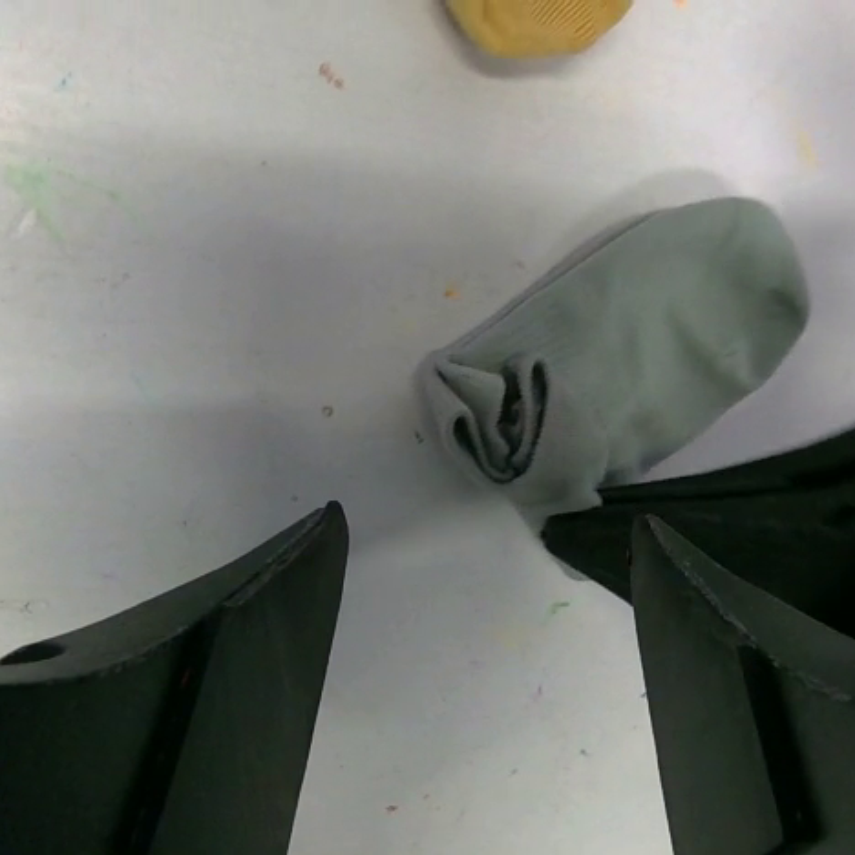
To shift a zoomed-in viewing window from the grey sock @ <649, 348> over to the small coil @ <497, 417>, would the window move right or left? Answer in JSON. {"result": "left"}
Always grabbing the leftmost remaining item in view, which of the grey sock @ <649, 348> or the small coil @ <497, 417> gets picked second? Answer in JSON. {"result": "the grey sock"}
